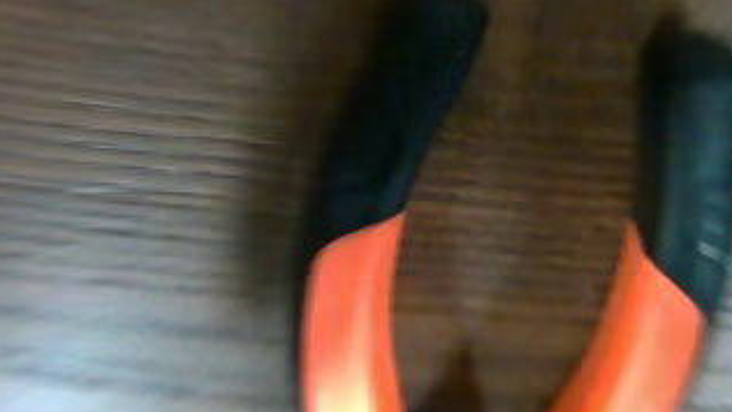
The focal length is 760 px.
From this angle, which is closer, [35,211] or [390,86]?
[390,86]

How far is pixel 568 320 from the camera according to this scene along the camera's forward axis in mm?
107

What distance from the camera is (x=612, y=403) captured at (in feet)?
0.300

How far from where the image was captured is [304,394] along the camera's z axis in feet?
0.325

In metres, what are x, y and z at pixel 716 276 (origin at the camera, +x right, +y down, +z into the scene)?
(0.042, 0.008, 0.086)

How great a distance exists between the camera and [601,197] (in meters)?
0.100

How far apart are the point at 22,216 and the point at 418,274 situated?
0.057 meters

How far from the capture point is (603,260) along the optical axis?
0.338 ft

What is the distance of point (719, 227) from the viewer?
8.4cm

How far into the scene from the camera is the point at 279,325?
114 mm

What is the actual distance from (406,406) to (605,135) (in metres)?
0.051

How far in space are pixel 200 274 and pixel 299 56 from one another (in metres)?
0.036

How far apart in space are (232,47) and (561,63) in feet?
0.137

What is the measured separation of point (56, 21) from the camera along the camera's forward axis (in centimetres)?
10.1

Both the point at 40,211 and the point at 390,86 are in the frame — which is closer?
the point at 390,86

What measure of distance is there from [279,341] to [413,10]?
0.175ft

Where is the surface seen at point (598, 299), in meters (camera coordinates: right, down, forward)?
(0.034, 0.013, 0.105)

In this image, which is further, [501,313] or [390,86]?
[501,313]

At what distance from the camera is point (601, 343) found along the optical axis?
0.313ft

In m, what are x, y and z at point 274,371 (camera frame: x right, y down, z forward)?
(-0.014, 0.026, 0.117)

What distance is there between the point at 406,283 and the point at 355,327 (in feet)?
0.054
